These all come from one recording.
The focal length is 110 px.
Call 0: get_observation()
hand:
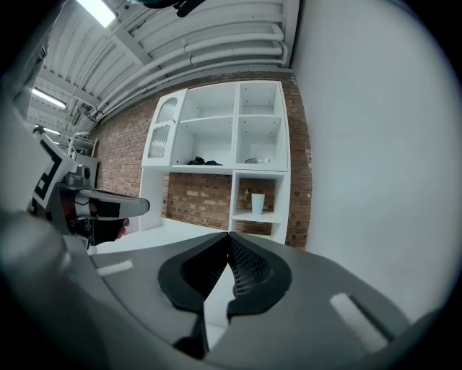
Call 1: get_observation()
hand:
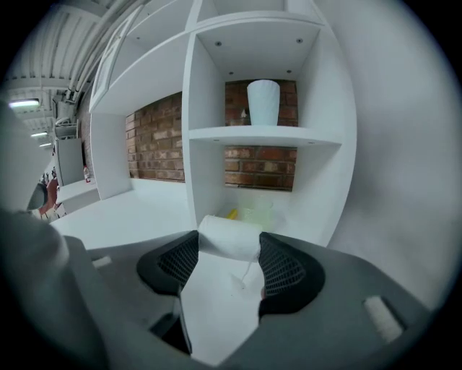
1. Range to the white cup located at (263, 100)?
20.0 cm or so.
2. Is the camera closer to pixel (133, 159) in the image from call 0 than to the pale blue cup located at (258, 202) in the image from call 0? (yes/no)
no
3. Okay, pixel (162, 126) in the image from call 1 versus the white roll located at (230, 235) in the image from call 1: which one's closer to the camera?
The white roll located at (230, 235) in the image from call 1, by the look of it.
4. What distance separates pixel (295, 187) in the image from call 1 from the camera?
Roughly 34.4 cm.
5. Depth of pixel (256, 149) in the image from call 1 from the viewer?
Depth: 45.7 cm.
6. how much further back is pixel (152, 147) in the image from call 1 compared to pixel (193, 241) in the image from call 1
Pixel (152, 147) in the image from call 1 is farther by 48.9 cm.
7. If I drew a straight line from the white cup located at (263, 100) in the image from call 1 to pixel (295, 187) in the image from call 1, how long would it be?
Somewhere around 28.4 cm.
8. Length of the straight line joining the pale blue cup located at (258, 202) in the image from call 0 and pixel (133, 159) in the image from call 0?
roughly 156.0 cm
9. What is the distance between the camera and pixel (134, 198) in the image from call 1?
I'd estimate 48.2 cm.
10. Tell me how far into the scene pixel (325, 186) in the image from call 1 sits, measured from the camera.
17.5 cm from the camera.
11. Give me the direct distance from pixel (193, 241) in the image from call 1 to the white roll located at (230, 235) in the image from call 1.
Around 3.2 cm, point to point.
